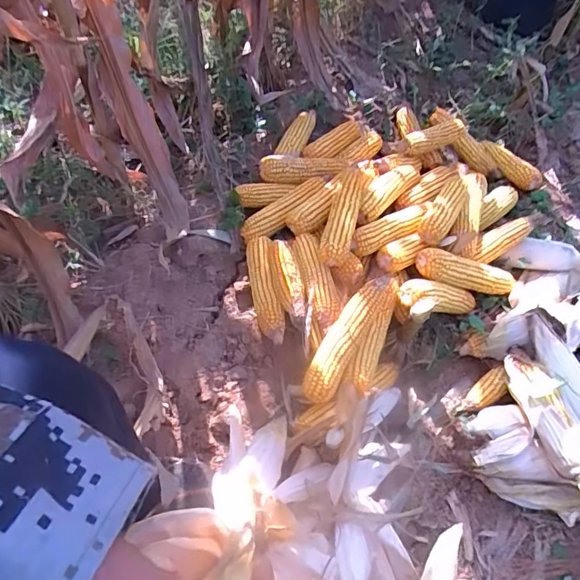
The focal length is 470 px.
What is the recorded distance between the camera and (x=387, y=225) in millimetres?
898

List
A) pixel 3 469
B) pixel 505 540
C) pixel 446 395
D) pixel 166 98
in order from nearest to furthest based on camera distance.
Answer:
pixel 3 469 → pixel 505 540 → pixel 446 395 → pixel 166 98

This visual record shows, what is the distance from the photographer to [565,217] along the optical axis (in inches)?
42.66

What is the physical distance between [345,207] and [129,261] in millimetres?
418

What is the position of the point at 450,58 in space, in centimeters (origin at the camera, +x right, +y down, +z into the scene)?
(44.9, -64.6, 132.0)

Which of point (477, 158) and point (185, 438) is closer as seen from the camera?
point (185, 438)

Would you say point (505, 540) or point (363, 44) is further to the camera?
point (363, 44)

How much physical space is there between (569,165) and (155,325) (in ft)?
3.473

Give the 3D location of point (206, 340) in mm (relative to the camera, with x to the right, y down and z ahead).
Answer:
(-150, 92, 848)

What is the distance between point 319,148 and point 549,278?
0.546 metres

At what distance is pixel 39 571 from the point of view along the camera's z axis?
198mm

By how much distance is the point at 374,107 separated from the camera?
1.098 m

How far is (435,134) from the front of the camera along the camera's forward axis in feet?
3.559

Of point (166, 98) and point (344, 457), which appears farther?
point (166, 98)

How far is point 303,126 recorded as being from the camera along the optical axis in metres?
1.063

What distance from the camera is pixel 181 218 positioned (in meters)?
0.907

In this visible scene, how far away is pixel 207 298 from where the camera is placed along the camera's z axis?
0.887m

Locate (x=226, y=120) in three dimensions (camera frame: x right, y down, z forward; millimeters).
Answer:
(-158, -420, 1172)

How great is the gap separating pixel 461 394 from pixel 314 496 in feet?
1.064

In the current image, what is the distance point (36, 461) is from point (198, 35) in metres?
0.917

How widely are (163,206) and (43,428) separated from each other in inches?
30.10

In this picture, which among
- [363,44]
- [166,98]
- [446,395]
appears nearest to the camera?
[446,395]

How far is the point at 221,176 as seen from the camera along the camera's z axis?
970 mm
